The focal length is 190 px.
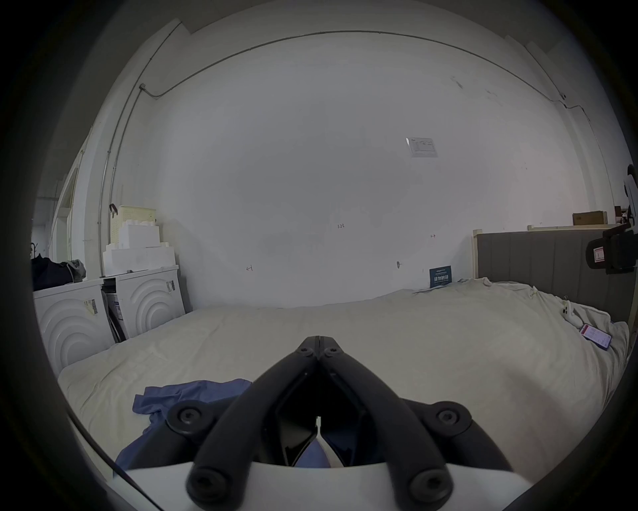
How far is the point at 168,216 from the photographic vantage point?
1.293m

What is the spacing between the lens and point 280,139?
1.155m

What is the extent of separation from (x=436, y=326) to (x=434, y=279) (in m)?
0.651

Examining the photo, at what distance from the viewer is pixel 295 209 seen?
1.176 metres

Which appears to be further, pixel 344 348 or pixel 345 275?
pixel 345 275

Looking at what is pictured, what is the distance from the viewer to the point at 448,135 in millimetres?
1021

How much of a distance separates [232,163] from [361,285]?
126.0 cm

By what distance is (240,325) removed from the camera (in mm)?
838

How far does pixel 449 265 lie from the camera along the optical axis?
3.590 ft

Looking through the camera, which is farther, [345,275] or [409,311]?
[345,275]

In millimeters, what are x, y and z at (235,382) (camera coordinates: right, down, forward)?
(-229, 343, 403)

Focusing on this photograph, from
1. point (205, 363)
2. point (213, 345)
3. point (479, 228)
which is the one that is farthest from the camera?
point (479, 228)

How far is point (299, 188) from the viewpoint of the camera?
1.166m

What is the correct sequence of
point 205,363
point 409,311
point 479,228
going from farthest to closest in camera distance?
point 479,228 → point 409,311 → point 205,363

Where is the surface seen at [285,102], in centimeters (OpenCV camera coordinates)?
(-26.0, -118.7, 112.9)

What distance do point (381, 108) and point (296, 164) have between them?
0.779m

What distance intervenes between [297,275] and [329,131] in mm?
1010

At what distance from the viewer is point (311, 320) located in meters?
0.863

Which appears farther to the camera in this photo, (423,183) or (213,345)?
(423,183)

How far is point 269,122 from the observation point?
3.779 feet

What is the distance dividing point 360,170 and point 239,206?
0.855m

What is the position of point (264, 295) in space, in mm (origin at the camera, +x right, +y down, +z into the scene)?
(-371, 267, 1223)

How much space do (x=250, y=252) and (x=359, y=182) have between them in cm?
85.3
